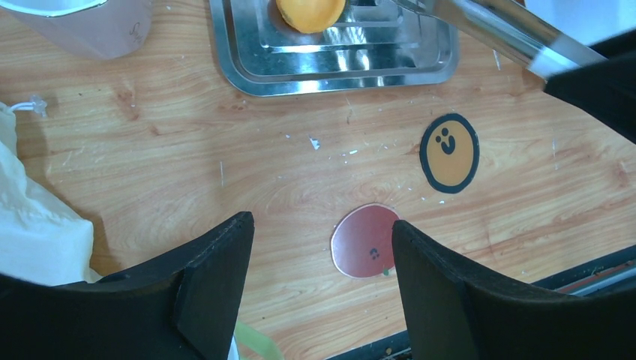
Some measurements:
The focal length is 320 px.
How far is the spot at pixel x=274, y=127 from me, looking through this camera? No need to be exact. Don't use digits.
Three hundred ten millimetres
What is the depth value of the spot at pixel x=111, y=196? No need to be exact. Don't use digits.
Two hundred seventy millimetres
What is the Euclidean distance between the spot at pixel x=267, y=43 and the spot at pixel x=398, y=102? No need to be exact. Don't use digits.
One hundred forty-nine millimetres
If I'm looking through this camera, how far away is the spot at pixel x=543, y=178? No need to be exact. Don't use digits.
Four hundred twenty-four millimetres
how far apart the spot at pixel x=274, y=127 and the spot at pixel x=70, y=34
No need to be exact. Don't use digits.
One hundred sixty-three millimetres
